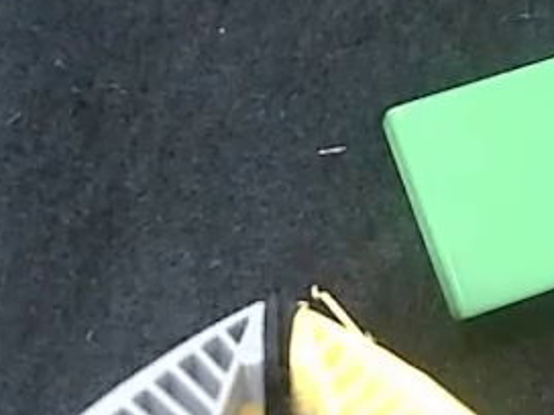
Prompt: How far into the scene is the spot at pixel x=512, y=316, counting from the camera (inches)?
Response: 5.9in

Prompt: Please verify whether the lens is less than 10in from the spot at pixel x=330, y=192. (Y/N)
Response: Y

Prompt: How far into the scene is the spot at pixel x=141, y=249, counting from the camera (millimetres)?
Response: 150mm

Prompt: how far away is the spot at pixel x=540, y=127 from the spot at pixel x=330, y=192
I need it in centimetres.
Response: 3.5cm

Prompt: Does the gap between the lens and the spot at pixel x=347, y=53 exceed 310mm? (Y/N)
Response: N

